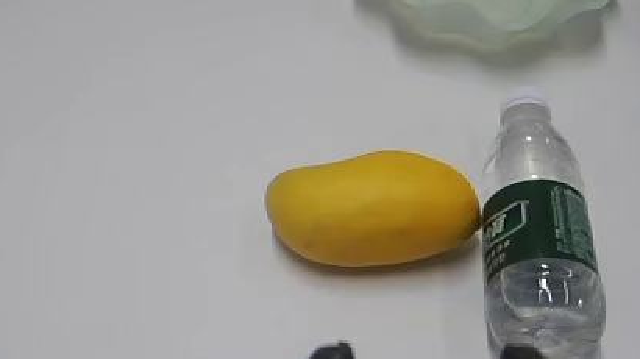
longest extent of the mango	11.1 cm
the mango aperture needed	6.3 cm
